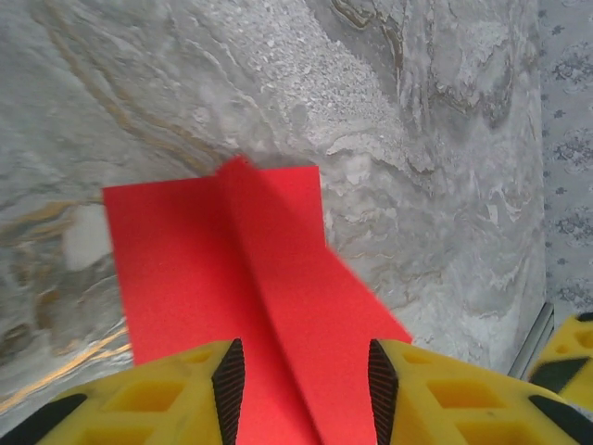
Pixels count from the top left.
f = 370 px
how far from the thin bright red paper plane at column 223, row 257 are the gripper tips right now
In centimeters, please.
Approx. 5.9 centimetres.
